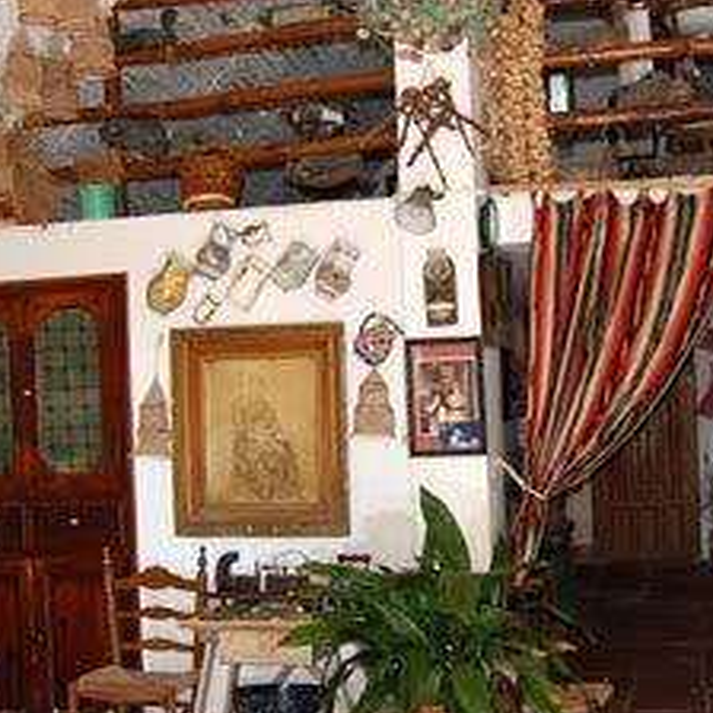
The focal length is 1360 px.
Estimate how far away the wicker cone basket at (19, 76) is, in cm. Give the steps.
Opposite edges: (21, 30), (21, 111)
Actual span ≈ 27.2 cm
Apparent span = 111 - 30 = 81 px
Distance = focal length · actual span / apparent span = 1360 · 27.2 / 81 = 456.7 cm
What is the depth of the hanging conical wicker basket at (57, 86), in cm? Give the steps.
Opposite edges: (56, 40), (62, 122)
Actual span ≈ 29.4 cm
Apparent span = √((62 - 56)² + (122 - 40)²) = 82 px
Distance = focal length · actual span / apparent span = 1360 · 29.4 / 82 = 487.6 cm
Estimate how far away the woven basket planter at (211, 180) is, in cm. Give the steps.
Opposite edges: (178, 180), (243, 180)
Actual span ≈ 28.3 cm
Apparent span = 243 - 178 = 65 px
Distance = focal length · actual span / apparent span = 1360 · 28.3 / 65 = 592.1 cm
